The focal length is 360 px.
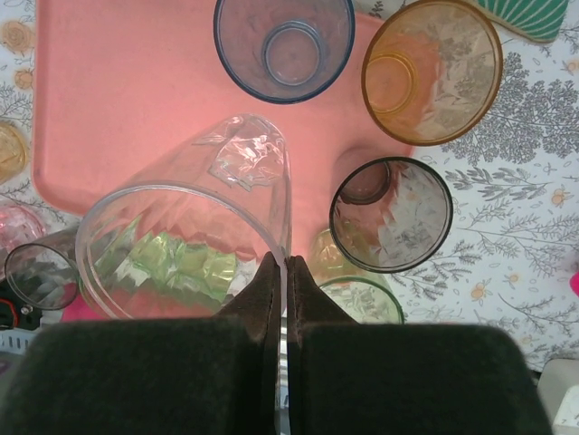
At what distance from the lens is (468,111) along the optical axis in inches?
8.74

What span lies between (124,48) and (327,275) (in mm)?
292

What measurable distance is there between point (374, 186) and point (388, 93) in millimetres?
92

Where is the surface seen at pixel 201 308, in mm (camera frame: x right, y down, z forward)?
(-42, 43, 167)

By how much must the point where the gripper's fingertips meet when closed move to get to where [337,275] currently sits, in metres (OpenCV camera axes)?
(0.036, 0.024, 0.115)

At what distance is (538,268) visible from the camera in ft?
1.307

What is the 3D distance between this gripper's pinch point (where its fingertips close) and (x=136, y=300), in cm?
6.9

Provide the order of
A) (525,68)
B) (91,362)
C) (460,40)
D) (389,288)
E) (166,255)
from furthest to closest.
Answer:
(525,68) > (389,288) > (460,40) > (166,255) > (91,362)

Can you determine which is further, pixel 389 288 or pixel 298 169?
pixel 298 169

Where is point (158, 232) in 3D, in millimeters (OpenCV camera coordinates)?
(-65, 8, 175)

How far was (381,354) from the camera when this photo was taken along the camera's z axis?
1.31 inches

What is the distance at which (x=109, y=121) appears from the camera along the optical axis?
1.206ft

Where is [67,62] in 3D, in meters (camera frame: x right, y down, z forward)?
(-0.223, -0.153, 0.351)

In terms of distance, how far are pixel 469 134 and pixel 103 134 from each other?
1.238 ft

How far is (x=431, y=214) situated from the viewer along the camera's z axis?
250 mm

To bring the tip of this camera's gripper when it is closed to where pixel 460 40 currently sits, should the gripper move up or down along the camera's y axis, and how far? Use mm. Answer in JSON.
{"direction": "up", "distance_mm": 126}

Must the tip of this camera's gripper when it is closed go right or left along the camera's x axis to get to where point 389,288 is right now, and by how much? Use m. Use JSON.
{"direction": "right", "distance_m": 0.074}

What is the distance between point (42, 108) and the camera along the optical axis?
1.197 feet

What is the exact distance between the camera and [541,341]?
0.428 metres

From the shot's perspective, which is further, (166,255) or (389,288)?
(389,288)

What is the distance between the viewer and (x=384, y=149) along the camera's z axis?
14.22 inches

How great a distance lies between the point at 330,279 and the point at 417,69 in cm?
21.8

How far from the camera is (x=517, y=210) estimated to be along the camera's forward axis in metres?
0.379

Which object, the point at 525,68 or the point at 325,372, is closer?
the point at 325,372

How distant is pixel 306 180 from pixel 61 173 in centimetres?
26.9

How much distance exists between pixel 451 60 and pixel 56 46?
36.1 cm

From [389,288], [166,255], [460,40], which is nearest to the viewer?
[166,255]
